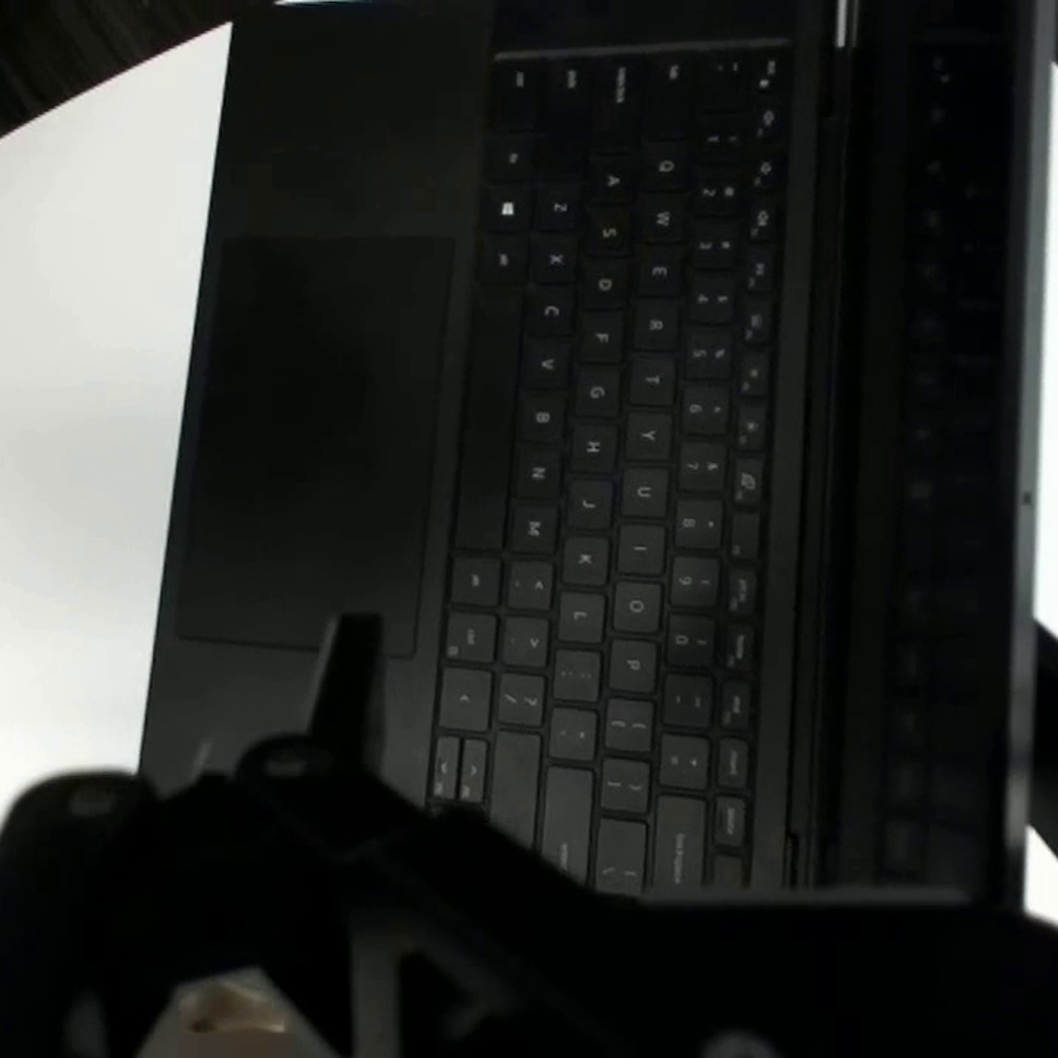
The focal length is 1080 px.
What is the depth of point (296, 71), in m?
0.409
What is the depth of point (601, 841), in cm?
33.4
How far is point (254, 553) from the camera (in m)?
0.380
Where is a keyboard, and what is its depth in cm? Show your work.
Position in the image: (600, 637)
Edges: (462, 458), (766, 473)
Size in the image = sqrt((766 - 462)^2 + (473 - 458)^2) = 304 px
Actual size: about 9.9 cm
Depth = focal length * actual size / size in the image = 1080 * 9.9 / 304 = 35.2 cm
